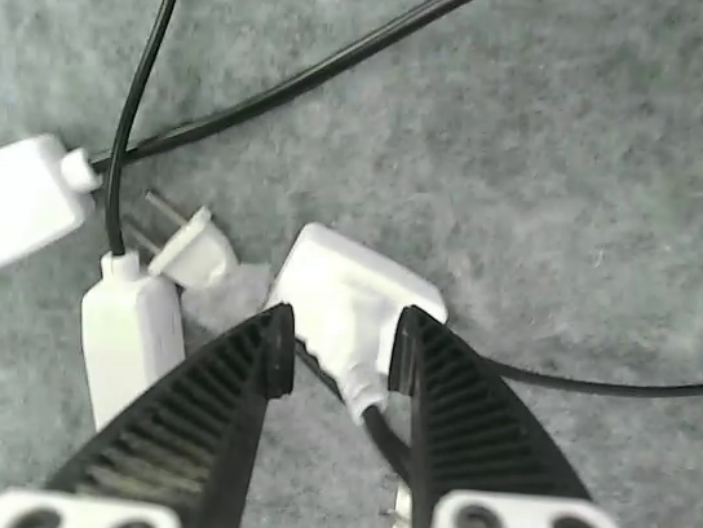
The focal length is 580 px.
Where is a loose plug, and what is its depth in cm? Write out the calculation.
Pixel: (190, 246)
Edges: (147, 191), (208, 286)
Span in pixels = √((208 − 147)² + (286 − 191)²) = 113 px
True span ≈ 3.5 cm
Distance from the camera = focal length × true span / span in pixels = 580 × 3.5 / 113 = 18.0 cm
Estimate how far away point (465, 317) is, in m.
0.189
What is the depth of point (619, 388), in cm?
18.9
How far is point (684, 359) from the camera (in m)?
0.191
